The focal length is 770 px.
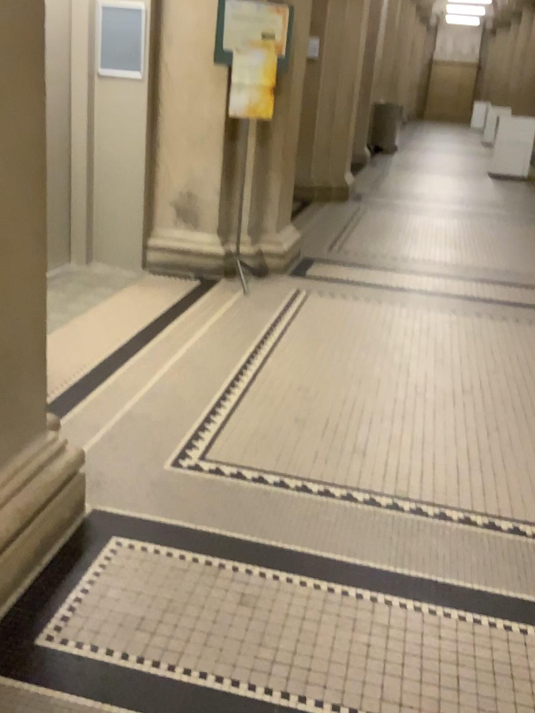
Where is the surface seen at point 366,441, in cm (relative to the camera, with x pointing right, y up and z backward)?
(40, -34, -312)

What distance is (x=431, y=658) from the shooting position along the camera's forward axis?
6.57 ft

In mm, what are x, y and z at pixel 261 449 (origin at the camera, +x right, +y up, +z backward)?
(-23, -357, -2990)

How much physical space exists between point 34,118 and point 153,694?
1450mm

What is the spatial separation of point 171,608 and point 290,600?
1.08 ft

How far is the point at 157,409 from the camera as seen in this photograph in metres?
3.24

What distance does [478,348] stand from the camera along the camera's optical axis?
4.30 metres

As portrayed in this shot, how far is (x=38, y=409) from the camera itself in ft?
7.53

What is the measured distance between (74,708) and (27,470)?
0.68m

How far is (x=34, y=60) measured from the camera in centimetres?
191

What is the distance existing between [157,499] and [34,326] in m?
0.76

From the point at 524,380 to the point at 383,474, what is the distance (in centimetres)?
136

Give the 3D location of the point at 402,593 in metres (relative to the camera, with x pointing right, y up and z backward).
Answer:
(0.38, -0.67, -2.24)

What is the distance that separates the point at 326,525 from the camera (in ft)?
8.33

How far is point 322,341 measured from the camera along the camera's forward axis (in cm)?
422

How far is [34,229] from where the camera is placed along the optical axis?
2.07 meters

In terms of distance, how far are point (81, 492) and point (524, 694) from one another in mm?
1406

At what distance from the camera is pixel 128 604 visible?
209 centimetres
